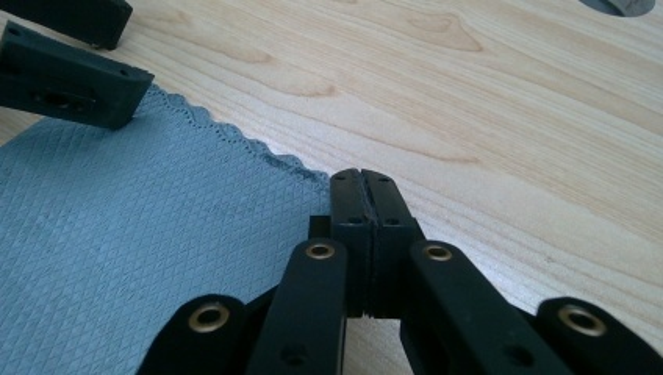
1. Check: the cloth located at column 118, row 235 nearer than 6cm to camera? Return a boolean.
False
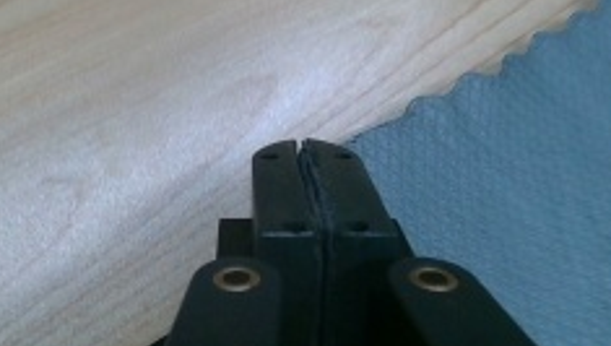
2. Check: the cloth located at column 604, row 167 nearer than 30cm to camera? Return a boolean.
True
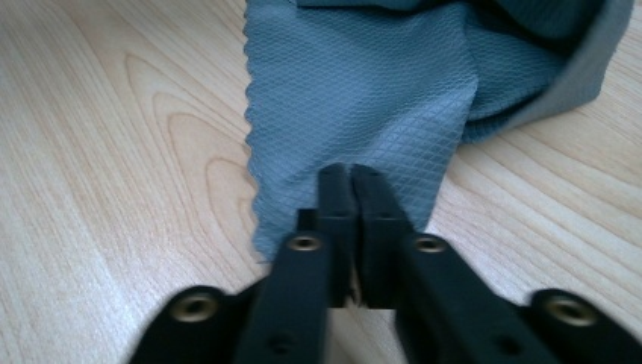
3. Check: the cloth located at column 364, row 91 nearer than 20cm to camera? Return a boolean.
True
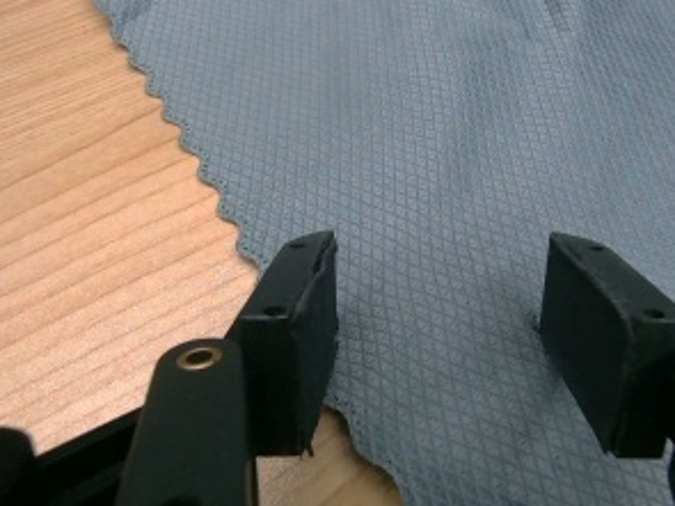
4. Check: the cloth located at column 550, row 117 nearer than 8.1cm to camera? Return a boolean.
False
